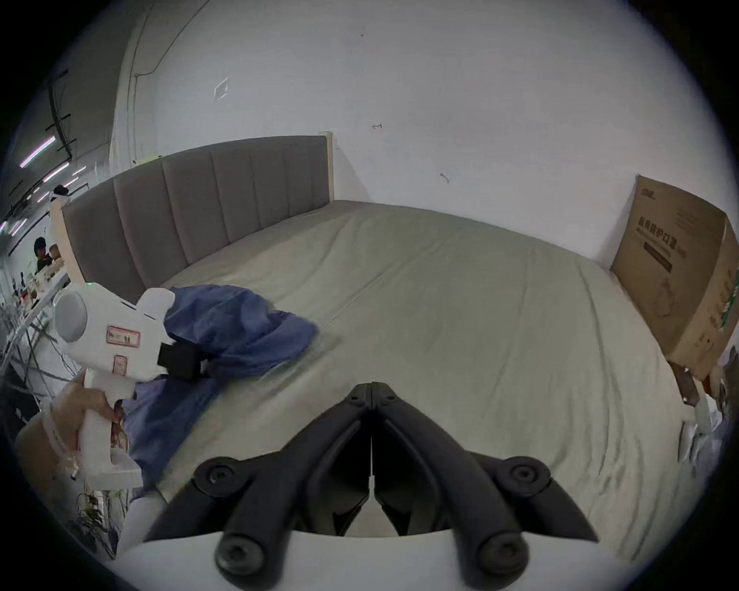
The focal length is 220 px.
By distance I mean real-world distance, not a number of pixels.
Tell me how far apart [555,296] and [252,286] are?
2.329ft

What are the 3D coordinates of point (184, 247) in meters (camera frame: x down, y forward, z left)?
(-0.146, 0.499, 0.561)

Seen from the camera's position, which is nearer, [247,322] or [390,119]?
[247,322]

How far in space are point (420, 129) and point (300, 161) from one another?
54.1 centimetres

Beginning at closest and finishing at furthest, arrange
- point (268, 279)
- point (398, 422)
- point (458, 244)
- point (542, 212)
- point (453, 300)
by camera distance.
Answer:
point (398, 422) → point (453, 300) → point (268, 279) → point (458, 244) → point (542, 212)

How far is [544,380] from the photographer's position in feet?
0.781

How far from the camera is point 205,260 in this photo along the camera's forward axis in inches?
21.78

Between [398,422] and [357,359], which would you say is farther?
[357,359]

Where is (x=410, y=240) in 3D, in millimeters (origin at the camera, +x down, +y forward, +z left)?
(-164, 625, -122)

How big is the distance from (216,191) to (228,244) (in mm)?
189

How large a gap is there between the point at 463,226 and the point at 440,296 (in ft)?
1.688

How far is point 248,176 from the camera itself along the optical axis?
2.042ft

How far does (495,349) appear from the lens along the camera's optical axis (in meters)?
0.294

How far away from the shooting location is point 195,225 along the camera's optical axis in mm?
512

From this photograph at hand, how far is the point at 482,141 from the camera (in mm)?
673

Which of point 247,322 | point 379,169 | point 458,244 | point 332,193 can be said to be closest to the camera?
point 247,322

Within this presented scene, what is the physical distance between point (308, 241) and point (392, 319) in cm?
40.1

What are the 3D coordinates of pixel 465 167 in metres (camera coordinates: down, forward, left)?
(-0.547, 0.771, -0.409)

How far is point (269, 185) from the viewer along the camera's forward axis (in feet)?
2.353

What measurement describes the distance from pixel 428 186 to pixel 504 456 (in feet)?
3.266

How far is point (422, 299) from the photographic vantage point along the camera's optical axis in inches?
15.50

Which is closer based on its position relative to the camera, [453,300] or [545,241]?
[453,300]

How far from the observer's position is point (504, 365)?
0.270 m
